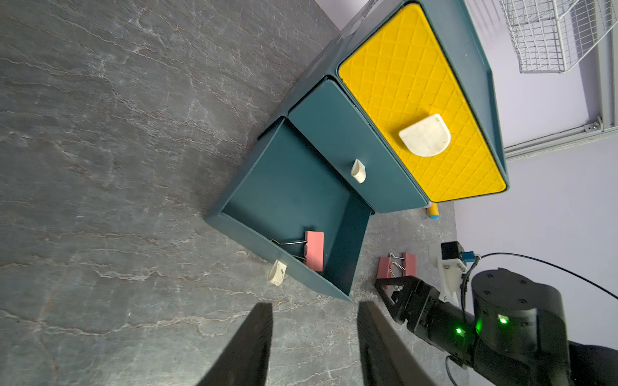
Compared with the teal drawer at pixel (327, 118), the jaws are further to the left in the image.
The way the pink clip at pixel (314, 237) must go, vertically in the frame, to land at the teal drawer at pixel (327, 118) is up.
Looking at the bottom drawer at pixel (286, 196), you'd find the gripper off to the right in this shot.
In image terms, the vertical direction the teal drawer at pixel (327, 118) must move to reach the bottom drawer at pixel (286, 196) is down.
